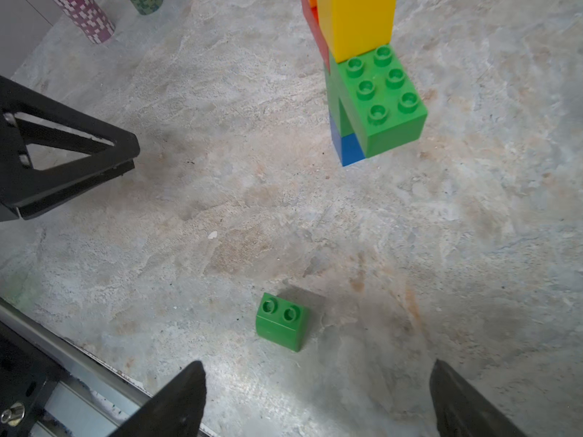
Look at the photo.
Figure out whether the blue brick at [348, 149] lies left or right of the hand.
Answer:
Easy: right.
Could you work out how far sideways the hand has to go to line up with the yellow brick at [355, 23], in centimetres?
Answer:
1.9 cm right or so.
In the direction the gripper is pointing, how far off is the small green brick at [282, 317], in centimetres?
Answer:
The small green brick at [282, 317]: 6.3 cm.
